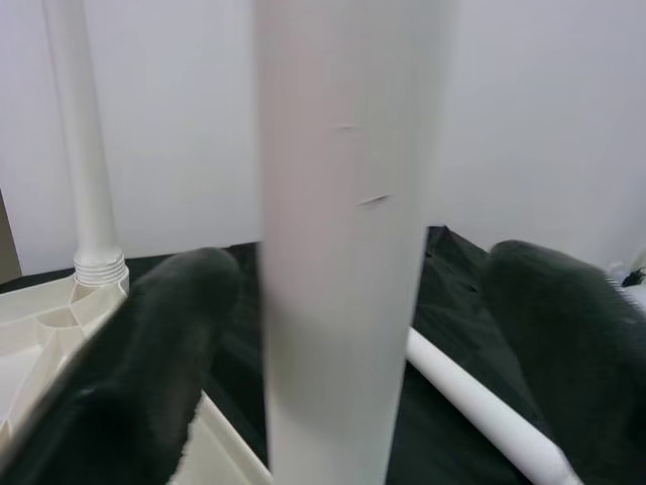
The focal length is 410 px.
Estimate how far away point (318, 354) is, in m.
0.092
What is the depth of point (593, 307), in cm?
6.8
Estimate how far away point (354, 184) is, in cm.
7.4
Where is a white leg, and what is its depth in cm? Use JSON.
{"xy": [343, 254], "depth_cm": 8.1}
